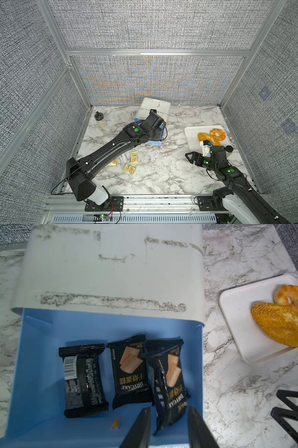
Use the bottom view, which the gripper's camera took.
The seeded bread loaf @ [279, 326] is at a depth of 0.31 meters.
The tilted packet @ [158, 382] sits 0.15 meters from the camera.
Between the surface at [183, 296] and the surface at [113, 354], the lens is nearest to the surface at [183, 296].
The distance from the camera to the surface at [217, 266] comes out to 0.40 meters.
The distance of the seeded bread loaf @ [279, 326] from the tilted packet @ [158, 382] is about 0.38 meters.
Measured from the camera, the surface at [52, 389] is 0.18 meters away.
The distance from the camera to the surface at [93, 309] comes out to 0.13 meters.
